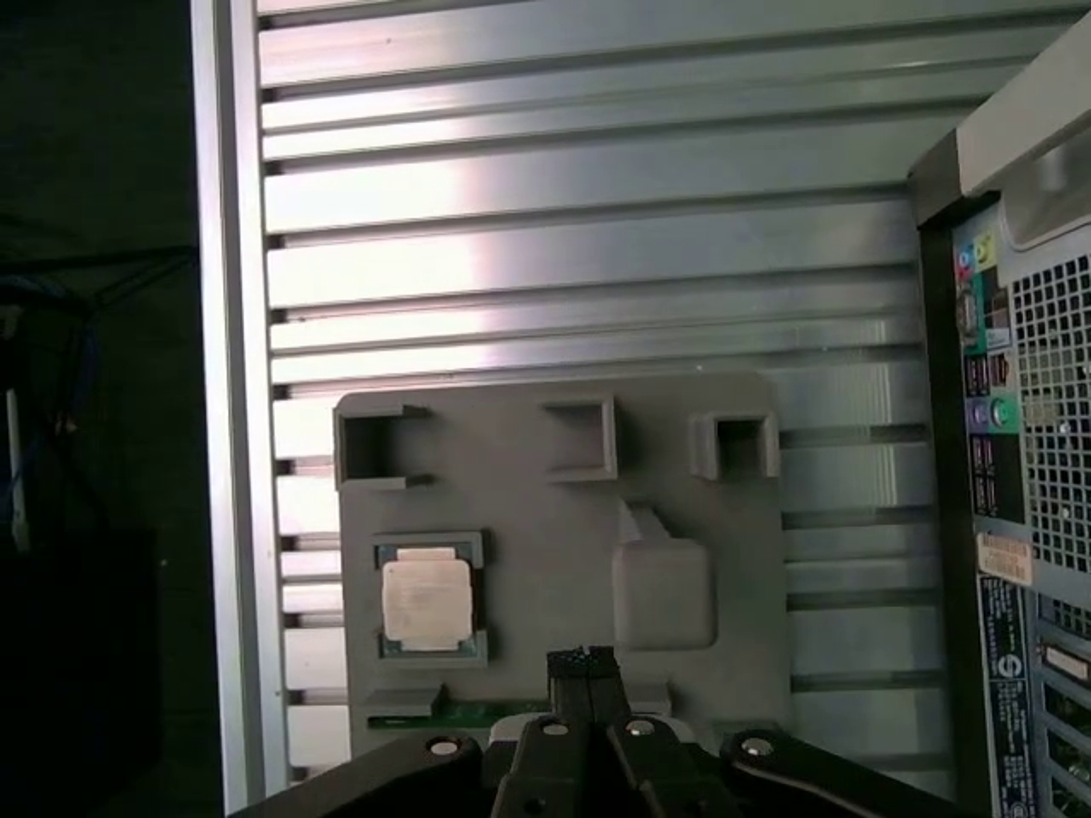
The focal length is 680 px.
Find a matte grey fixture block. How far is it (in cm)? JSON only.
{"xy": [536, 467], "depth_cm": 33.6}
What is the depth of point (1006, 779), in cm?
30.4
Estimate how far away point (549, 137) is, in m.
0.35
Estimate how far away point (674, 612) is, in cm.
19.1
